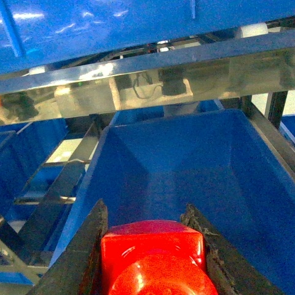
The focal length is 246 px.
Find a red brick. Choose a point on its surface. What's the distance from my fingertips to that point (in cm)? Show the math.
Where the fingertips would meet: at (142, 206), depth ≈ 10.1 cm
Red brick: at (154, 256), depth ≈ 6.6 cm
Ahead = object depth − fingertip depth = 6.6 − 10.1 = -3.5 cm
Right of the fingertips ≈ 0.0 cm
Down from the fingertips ≈ 0.6 cm
Distance = √(ahead² + right² + down²) = √((-3.5)² + 0.0² + 0.6²) = 3.6 cm
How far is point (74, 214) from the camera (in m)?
0.41
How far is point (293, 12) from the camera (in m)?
0.21
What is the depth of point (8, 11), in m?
0.25
